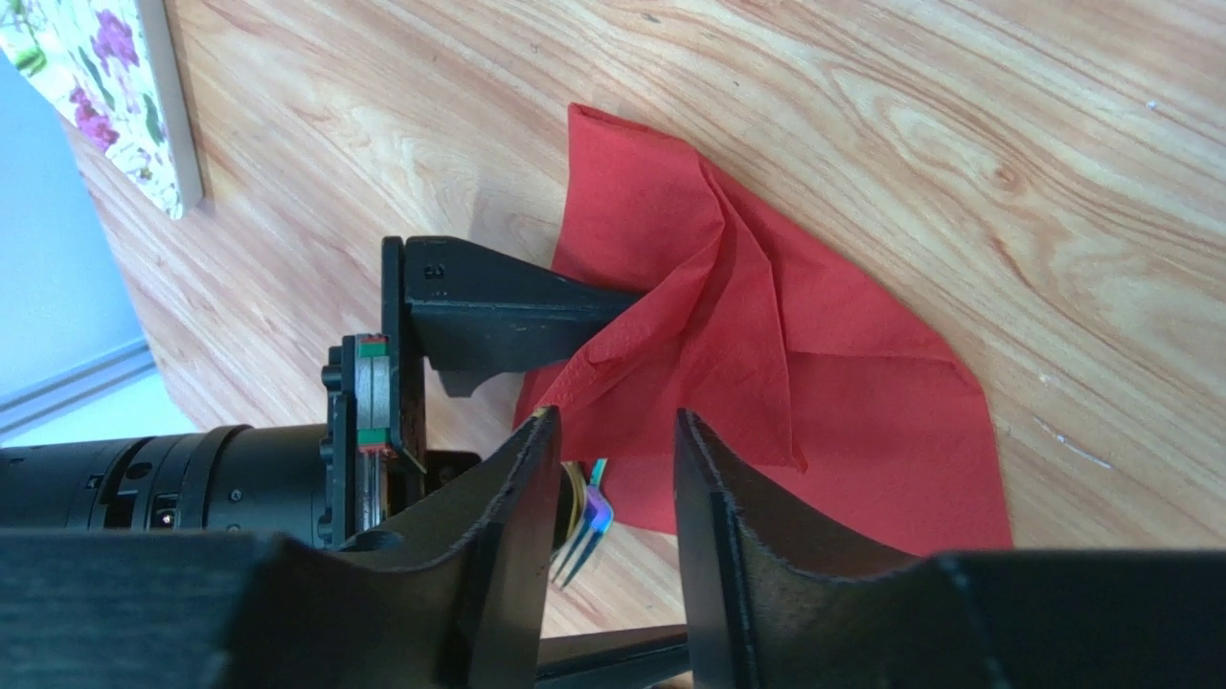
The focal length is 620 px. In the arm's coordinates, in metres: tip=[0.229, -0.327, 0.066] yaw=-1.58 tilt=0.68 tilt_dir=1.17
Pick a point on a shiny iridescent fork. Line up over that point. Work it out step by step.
Shiny iridescent fork: at (598, 510)
Going straight down, the gripper lands at: (715, 342)
Offset right in the picture ≈ -0.050 m
Offset up in the picture ≈ -0.115 m
Picture right, in the arm's axes = (cos(yaw), sin(yaw)) = (cos(-1.58), sin(-1.58)) = (-0.009, -1.000)
Picture up, in the arm's axes = (-sin(yaw), cos(yaw)) = (1.000, -0.009)
Move = offset right · picture right + offset up · picture up = -0.050 · (-0.009, -1.000) + (-0.115) · (1.000, -0.009) = (-0.115, 0.051) m
Target = tip + move = (0.229, -0.327) + (-0.115, 0.051) = (0.114, -0.276) m
Distance to move = √((-0.115)² + 0.051²) = 0.126 m
Lined up already (within 0.02 m)? 0.126 ≥ 0.02, so no
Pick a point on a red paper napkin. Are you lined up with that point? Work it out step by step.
Red paper napkin: at (768, 341)
Going straight down, the gripper lands at: (715, 342)
Offset right in the picture ≈ 0.014 m
Offset up in the picture ≈ 0.004 m
Picture right, in the arm's axes = (cos(yaw), sin(yaw)) = (cos(-1.58), sin(-1.58)) = (-0.009, -1.000)
Picture up, in the arm's axes = (-sin(yaw), cos(yaw)) = (1.000, -0.009)
Move = offset right · picture right + offset up · picture up = 0.014 · (-0.009, -1.000) + 0.004 · (1.000, -0.009) = (0.004, -0.014) m
Target = tip + move = (0.229, -0.327) + (0.004, -0.014) = (0.233, -0.341) m
Distance to move = √(0.004² + (-0.014)²) = 0.015 m
Lined up (within 0.02 m)? 0.015 < 0.02, so yes
